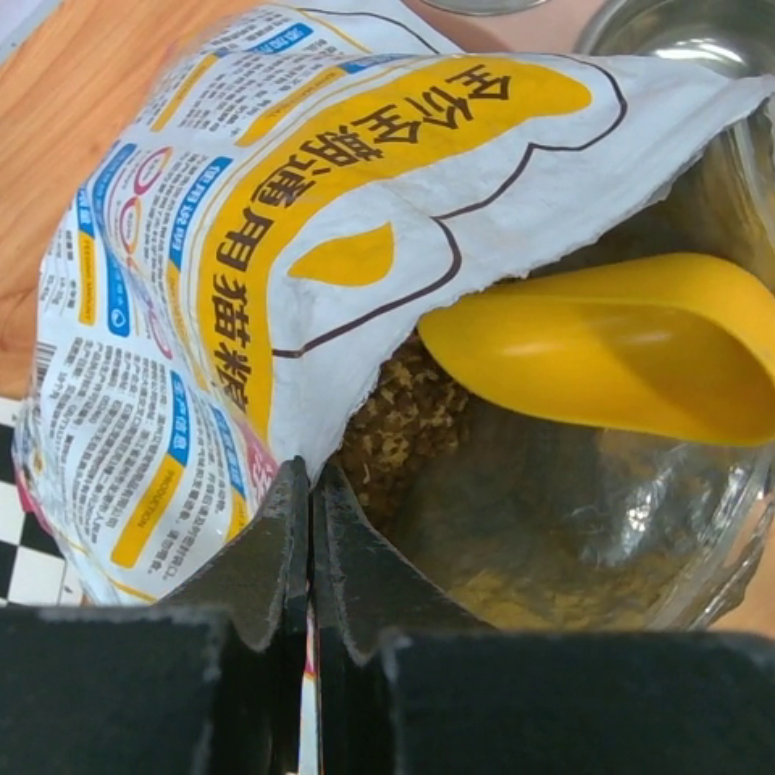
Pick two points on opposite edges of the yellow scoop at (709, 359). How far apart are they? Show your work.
Physical size ~ 5.4 cm
Edge pixels: (699, 441), (723, 260)
Apparent size = sqrt((723 - 699)**2 + (441 - 260)**2) = 183 px
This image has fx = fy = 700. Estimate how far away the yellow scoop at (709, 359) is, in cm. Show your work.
Distance = focal length * physical size / apparent size = 700 * 5.4 / 183 = 20.7 cm
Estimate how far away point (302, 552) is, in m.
0.099
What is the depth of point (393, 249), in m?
0.147
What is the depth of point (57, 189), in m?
0.462
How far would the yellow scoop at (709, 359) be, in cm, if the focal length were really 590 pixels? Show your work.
Distance = focal length * physical size / apparent size = 590 * 5.4 / 183 = 17.4 cm
